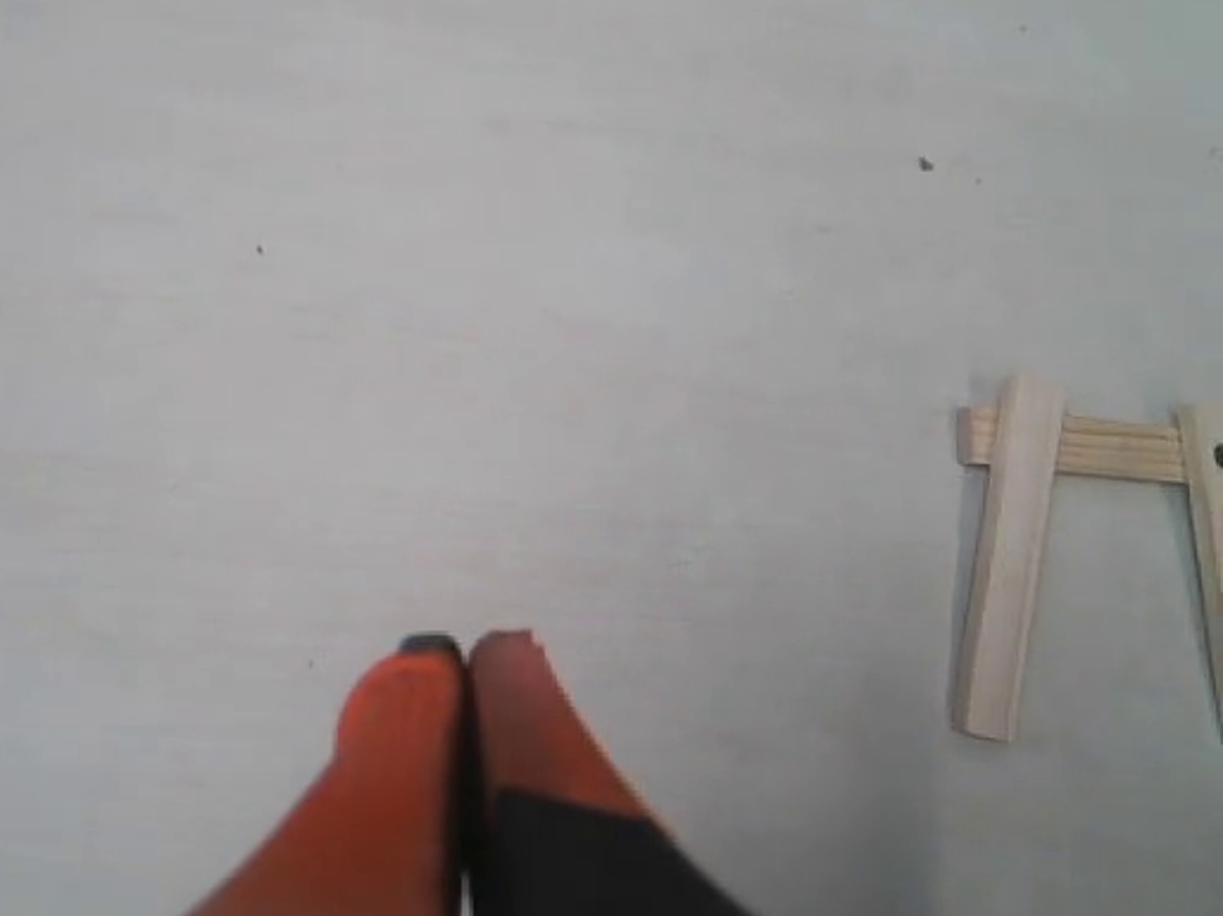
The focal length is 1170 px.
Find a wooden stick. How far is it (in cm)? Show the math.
Position in the image: (1029, 422)
Endpoints: (978, 737), (1035, 380)
Apparent span = sqrt((1035 - 978)**2 + (737 - 380)**2) = 362 px
Real span ~ 11.1 cm
Distance from the camera = focal length * real span / apparent span = 1170 * 11.1 / 362 = 35.9 cm
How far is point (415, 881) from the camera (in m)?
0.07
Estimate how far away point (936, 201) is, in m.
0.39
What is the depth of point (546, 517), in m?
0.32
